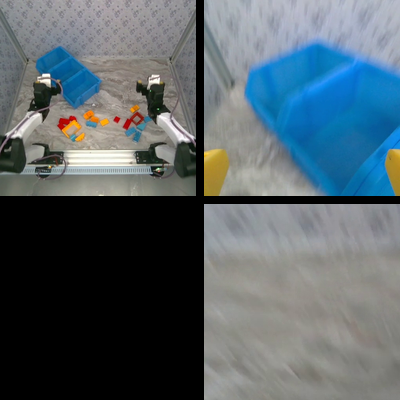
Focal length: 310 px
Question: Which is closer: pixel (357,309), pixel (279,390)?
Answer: pixel (279,390)

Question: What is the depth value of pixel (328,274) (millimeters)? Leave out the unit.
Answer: 455

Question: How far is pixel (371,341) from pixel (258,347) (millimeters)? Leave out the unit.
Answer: 132

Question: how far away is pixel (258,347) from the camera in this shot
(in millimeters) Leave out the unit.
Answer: 362

